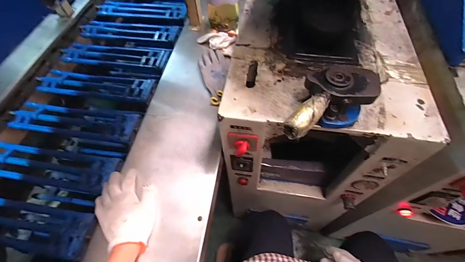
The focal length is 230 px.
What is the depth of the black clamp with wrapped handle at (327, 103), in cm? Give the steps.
Edge pixels: (285, 120), (377, 97)
Real size ≈ 16.1 cm
Apparent size = √((377 - 285)² + (120 - 97)²) = 95 px
Distance = focal length · real size / apparent size = 230 · 16.1 / 95 = 39.0 cm
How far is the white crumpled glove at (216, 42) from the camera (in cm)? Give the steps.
Edge pixels: (196, 39), (232, 49)
Real size ≈ 12.3 cm
Apparent size = √((232 - 196)² + (49 - 39)²) = 37 px
Distance = focal length · real size / apparent size = 230 · 12.3 / 37 = 76.5 cm
